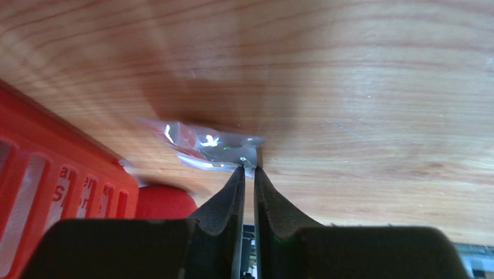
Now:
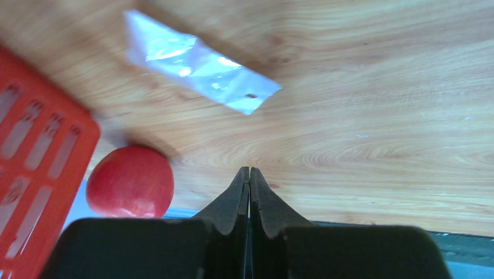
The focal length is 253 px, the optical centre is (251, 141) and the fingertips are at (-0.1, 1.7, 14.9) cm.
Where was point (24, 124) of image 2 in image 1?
[84, 198]
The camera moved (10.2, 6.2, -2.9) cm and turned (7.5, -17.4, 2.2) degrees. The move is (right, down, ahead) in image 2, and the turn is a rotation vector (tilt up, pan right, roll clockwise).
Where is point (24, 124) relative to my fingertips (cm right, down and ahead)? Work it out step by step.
Same point in image 1: (84, 198)
Lens distortion: small
Without the rotation = (84, 198) rotated by (-7.5, 17.4, -2.2) degrees = (177, 228)
Shift in x = 177 - 24 = 153 px
Pixels from centre = 177 - 251 = -74 px
Depth = (focal length * move right - pixels from centre * move ahead) / shift = (253 * 10.2 - (-74) * (-2.9)) / 153 = (2580.6 - 214.6) / 153 = 2366 / 153 = 15.5 cm
Right of the camera ~ -14.1 cm
Down from the camera ~ -1.1 cm
From the fingertips = (right, down, depth) - fingertips = (-14.1, -1.1, 15.5) - (-0.1, 1.7, 14.9) = (-14.0, -2.8, 0.6) cm
Would closing now pinch that exact spot? no
